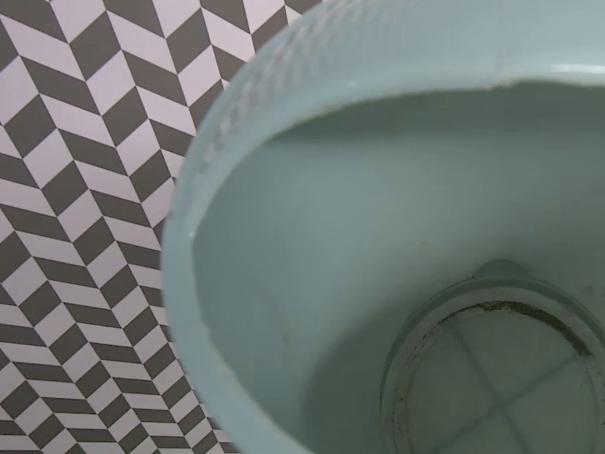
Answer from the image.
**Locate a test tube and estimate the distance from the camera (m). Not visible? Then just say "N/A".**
N/A

**I want to know how far pixel (230,70) is from the camera.**
~0.378 metres

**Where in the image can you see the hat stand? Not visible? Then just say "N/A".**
N/A

